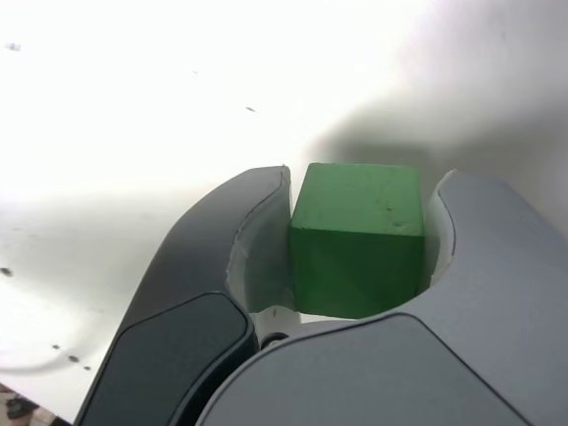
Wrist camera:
Q1. Find the difference in distance from the camera, the white table @ [127, 118] versus the spot at [387, 98]. (in centimeters)
A1. 3.5cm

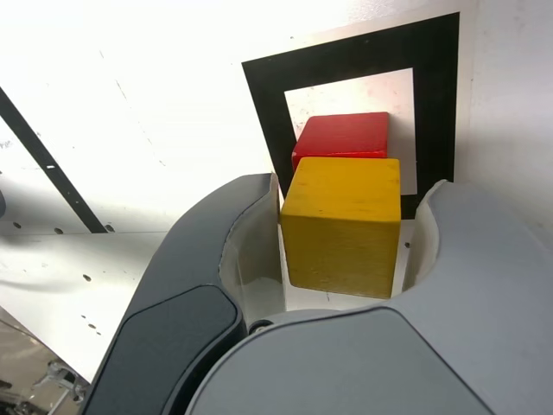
Q2. Find the difference in distance from the camera, the red cube @ [345, 135] versus the yellow cube @ [341, 224]. (in centimeters)
A2. 4.3cm

